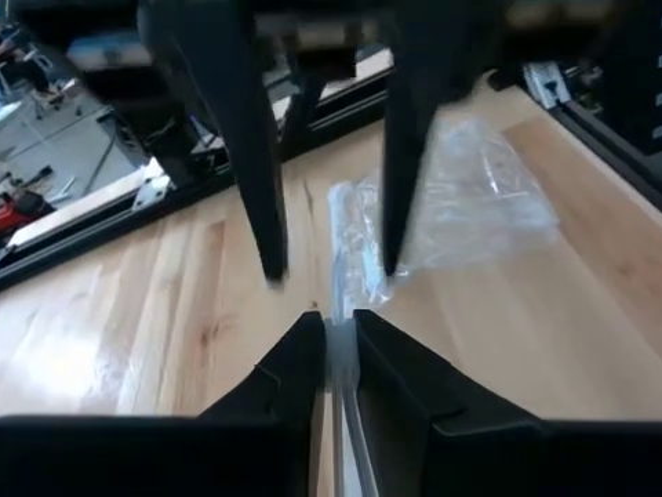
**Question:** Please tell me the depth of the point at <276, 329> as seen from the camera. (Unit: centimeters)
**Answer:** 33.8 cm

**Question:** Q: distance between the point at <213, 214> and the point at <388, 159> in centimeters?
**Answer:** 40.7 cm

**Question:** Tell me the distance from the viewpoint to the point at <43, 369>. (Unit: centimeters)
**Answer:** 42.2 cm

